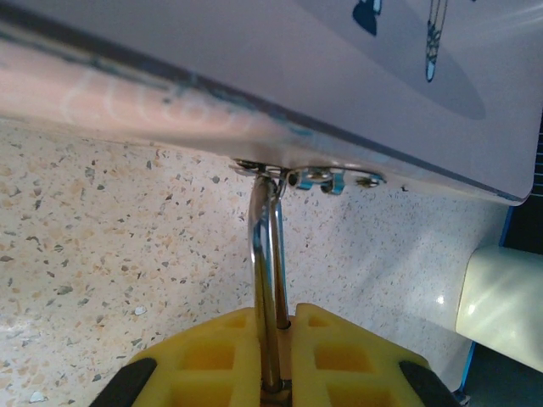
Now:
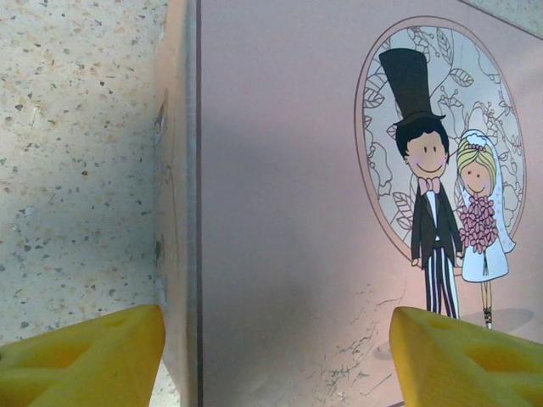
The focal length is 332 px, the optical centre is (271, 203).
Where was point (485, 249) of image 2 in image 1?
out of view
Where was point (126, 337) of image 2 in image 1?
on the gripper
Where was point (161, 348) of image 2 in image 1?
on the gripper
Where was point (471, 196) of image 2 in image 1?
out of view
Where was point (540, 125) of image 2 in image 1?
out of view
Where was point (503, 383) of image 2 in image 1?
on the gripper
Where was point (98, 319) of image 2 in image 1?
on the gripper
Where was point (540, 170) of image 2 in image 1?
out of view
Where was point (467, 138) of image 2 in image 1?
out of view
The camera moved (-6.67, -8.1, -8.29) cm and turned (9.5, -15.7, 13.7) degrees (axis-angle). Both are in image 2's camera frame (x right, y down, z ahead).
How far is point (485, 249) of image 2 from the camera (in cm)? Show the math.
Match in image 1: out of view, so can't triangulate
Depth: about 14.9 cm
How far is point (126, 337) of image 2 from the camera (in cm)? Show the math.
Match in image 1: it moves with the camera, so can't triangulate
Depth: about 7.2 cm
